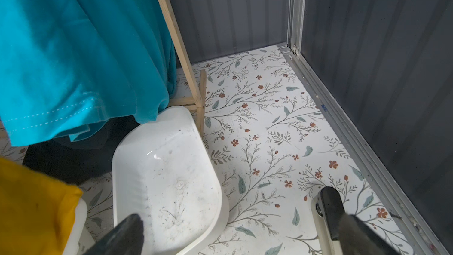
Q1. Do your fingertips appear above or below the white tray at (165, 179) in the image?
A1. Below

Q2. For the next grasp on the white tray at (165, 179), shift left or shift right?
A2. Left

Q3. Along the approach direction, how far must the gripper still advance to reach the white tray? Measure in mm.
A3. 233 mm

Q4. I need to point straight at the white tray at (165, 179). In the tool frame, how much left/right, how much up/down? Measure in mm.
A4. 155 mm to the left / 200 mm down

